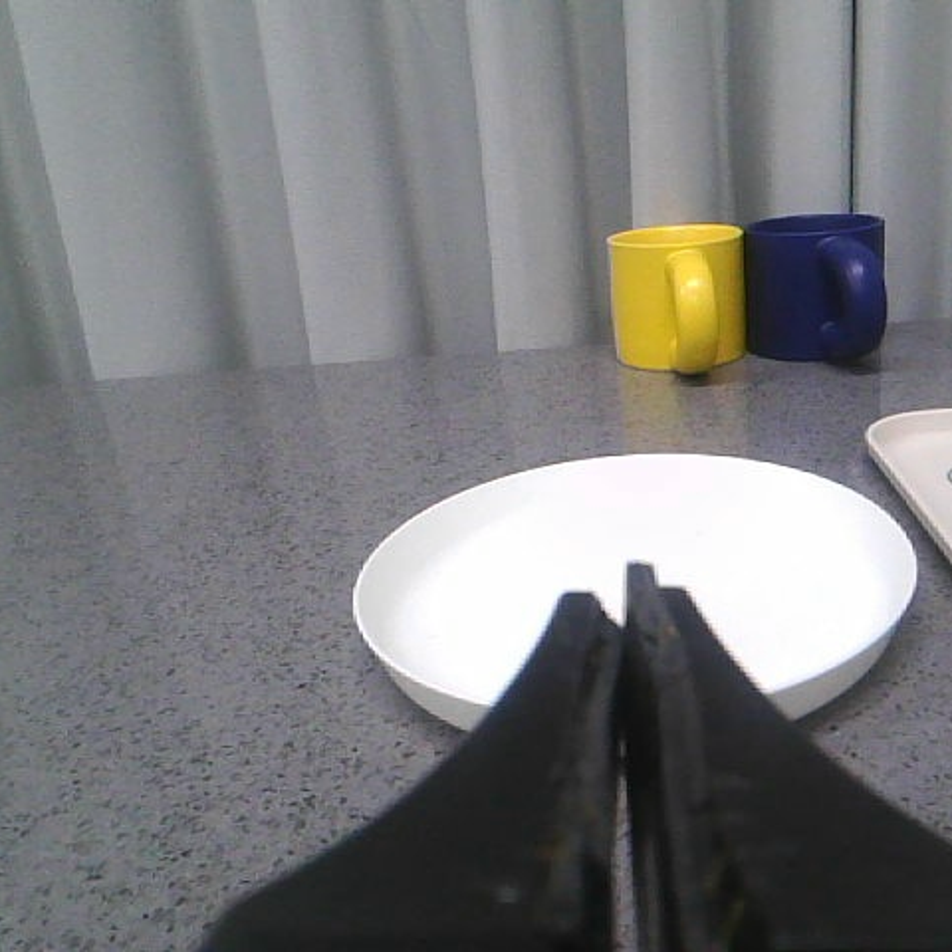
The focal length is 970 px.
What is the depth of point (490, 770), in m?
0.078
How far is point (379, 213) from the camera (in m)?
0.682
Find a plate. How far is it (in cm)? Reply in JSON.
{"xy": [800, 574], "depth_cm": 34.3}
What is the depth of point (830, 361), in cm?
60.6
